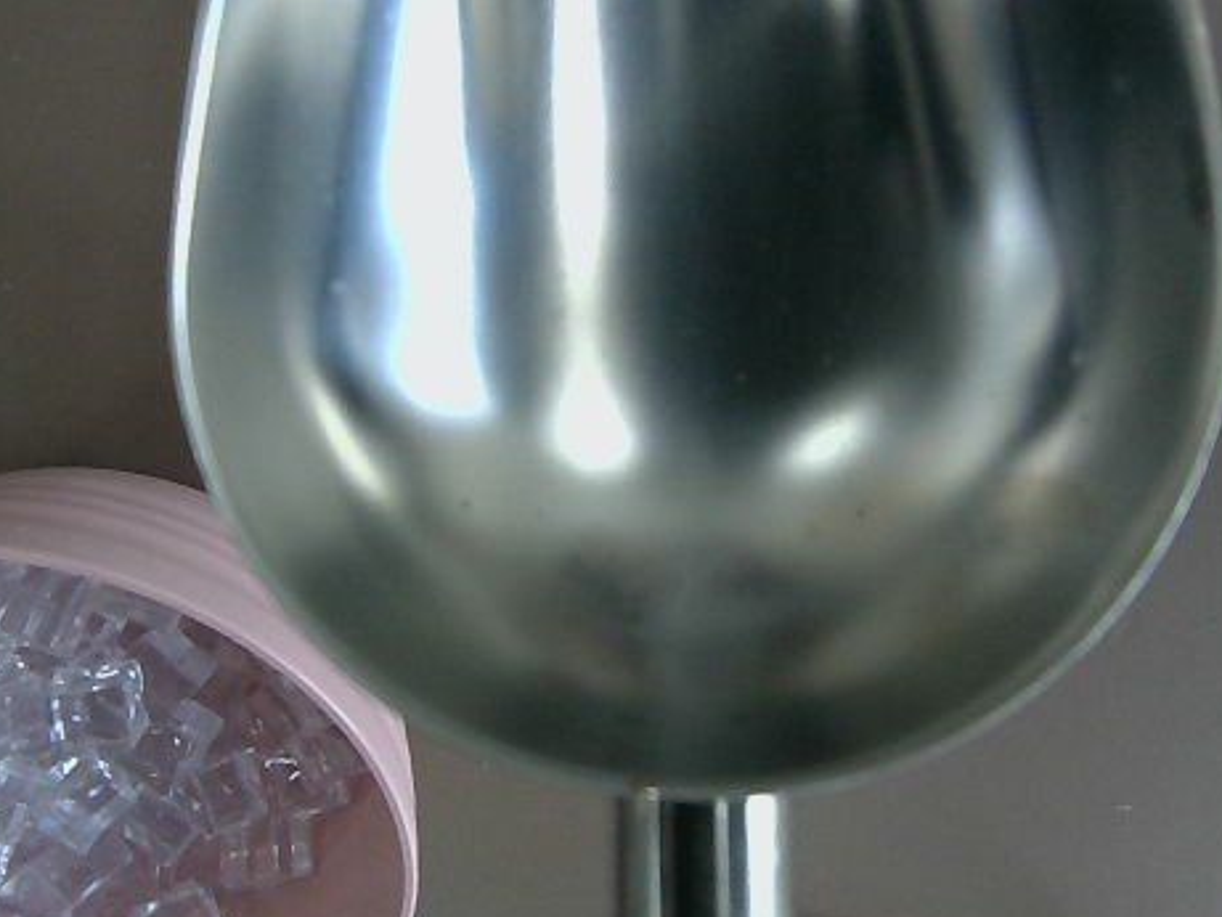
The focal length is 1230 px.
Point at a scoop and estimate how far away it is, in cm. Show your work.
Pixel: (706, 271)
Opposite edges: (202, 462), (1202, 462)
Size in pixels = 1202 - 202 = 1000 px
True size ~ 9.2 cm
Depth = focal length * true size / size in pixels = 1230 * 9.2 / 1000 = 11.3 cm
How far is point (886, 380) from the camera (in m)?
0.11
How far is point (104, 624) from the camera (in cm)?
35.4
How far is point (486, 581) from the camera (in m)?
0.10
